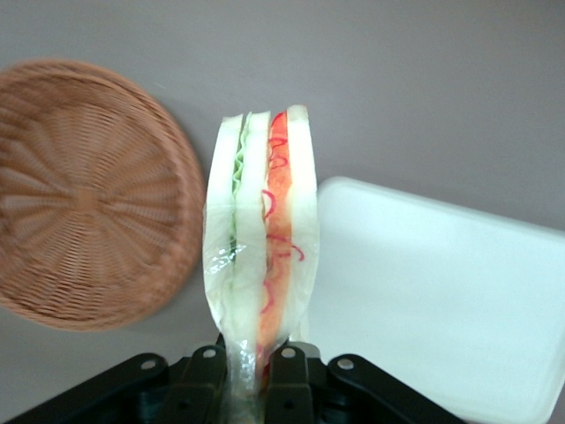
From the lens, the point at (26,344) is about 44.8 cm away.
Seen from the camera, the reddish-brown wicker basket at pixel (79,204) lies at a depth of 40.5 cm.
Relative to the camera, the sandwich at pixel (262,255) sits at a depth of 12.8 cm.
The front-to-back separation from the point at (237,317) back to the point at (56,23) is 26.5 cm.
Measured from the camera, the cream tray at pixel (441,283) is 42.9 cm away.
